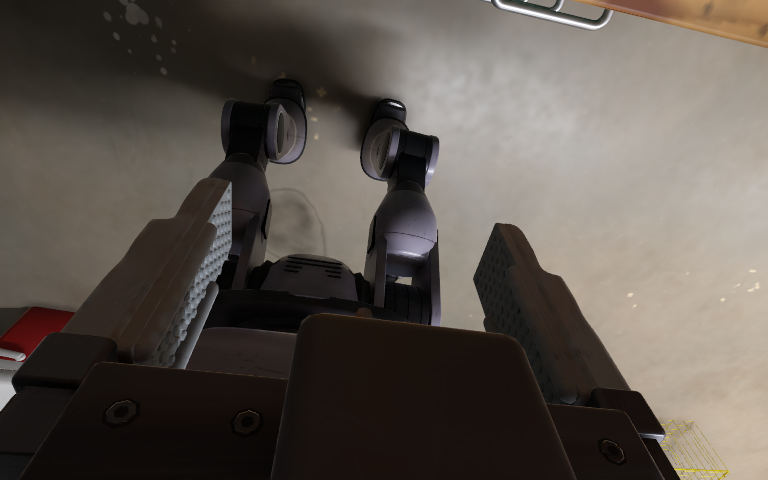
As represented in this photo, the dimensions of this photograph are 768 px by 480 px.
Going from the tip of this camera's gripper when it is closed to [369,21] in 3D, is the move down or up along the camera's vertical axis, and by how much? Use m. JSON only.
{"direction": "up", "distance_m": 0.574}

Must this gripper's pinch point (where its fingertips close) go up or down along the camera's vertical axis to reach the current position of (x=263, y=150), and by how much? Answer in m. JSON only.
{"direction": "up", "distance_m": 0.165}

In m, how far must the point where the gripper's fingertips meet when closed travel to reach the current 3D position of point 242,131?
0.69

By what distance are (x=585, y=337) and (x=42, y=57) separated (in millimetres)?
1496

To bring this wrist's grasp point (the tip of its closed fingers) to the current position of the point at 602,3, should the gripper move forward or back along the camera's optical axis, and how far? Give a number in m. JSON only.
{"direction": "forward", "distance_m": 0.167}

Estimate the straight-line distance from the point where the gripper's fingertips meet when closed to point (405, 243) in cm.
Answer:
54.4

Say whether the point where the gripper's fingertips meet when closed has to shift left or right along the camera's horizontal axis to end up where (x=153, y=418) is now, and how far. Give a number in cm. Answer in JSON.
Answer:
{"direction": "left", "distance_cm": 2.6}

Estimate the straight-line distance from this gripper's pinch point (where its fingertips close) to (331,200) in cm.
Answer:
126.5

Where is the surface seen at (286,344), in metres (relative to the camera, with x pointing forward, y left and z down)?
(0.370, 0.086, 0.092)

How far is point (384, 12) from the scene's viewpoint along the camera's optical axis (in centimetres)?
110.1

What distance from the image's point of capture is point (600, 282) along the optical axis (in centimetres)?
165.7

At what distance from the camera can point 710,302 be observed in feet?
5.72

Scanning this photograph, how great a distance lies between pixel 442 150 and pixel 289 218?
55.9cm

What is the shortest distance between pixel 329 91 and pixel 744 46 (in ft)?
3.86

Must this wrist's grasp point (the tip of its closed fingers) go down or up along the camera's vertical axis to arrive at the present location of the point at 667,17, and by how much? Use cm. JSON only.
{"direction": "up", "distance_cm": 17.3}

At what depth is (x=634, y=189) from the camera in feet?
4.69

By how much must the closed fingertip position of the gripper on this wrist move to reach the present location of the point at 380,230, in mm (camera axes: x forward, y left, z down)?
(553, -2, -14)

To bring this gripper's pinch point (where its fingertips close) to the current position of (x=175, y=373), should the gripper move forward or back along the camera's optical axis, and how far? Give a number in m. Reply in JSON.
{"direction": "back", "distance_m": 0.090}

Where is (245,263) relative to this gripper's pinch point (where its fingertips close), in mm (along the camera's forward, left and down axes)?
(463, 196, 37)

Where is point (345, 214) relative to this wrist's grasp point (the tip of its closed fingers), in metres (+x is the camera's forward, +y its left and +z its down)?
(1.280, 0.123, -0.085)
